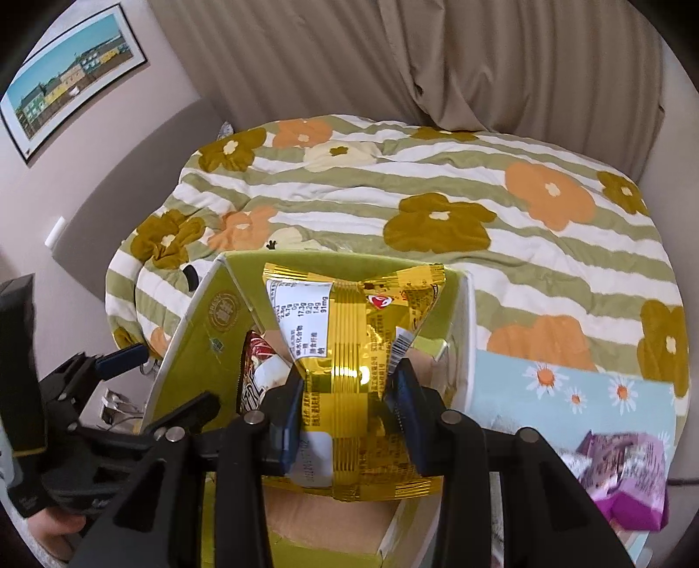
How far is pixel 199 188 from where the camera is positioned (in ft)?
2.66

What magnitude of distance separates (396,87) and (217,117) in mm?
949

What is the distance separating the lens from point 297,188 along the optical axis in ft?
2.66

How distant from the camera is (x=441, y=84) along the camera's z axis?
0.71m

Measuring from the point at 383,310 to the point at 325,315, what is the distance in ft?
0.07

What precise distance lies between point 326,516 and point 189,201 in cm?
98.5

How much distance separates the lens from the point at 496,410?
240 mm

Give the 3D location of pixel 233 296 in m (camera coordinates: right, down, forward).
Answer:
(-0.125, -0.002, 0.270)

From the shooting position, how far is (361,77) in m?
0.89

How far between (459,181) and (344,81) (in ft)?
2.58

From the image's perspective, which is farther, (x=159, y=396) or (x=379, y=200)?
(x=379, y=200)

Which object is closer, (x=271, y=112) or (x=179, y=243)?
(x=179, y=243)

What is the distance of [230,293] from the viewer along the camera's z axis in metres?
0.27

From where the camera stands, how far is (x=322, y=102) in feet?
3.42

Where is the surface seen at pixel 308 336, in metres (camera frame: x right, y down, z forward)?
(-0.016, 0.015, 0.103)

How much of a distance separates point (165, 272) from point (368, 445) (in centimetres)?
80.0

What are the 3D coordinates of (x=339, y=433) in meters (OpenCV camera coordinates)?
(-0.004, 0.051, 0.092)

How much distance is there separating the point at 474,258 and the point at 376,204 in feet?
1.03

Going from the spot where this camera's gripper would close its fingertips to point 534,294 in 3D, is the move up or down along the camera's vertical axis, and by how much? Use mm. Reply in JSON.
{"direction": "up", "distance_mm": 45}

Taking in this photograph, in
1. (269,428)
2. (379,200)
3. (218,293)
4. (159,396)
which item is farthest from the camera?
(379,200)

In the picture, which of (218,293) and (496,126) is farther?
(496,126)

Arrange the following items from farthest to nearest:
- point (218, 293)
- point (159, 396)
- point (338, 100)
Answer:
point (338, 100) > point (218, 293) > point (159, 396)

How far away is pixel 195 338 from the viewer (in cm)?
22.3

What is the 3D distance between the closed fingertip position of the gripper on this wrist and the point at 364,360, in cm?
3.3

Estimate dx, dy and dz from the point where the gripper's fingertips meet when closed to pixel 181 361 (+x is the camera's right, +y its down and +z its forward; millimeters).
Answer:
(-155, 21, 75)

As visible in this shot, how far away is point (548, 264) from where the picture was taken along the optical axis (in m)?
0.48

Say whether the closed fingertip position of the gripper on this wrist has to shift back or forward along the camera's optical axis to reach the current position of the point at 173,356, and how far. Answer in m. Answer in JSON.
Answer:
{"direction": "forward", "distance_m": 0.067}
